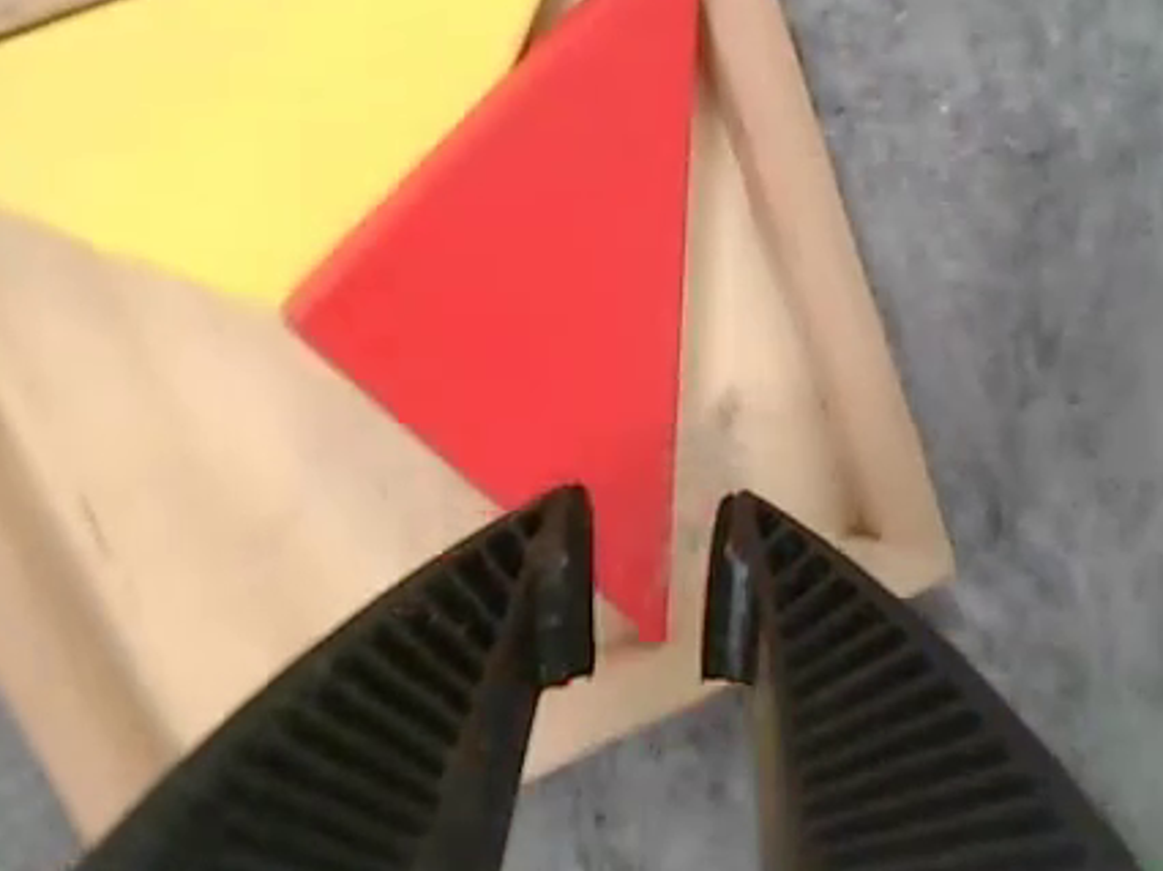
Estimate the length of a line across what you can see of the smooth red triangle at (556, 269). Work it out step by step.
Actual size ≈ 4.6 cm
Edges: (326, 257), (686, 276)
Apparent size = √((686 - 326)² + (276 - 257)²) = 361 px
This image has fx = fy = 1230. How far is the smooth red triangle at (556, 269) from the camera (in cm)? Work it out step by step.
Depth = focal length · actual size / apparent size = 1230 · 4.6 / 361 = 15.7 cm
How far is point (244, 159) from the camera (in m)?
0.145
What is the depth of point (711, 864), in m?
0.191
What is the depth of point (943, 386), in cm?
18.8
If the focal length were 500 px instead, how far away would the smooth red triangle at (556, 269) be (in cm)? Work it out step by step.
Depth = focal length · actual size / apparent size = 500 · 4.6 / 361 = 6.4 cm
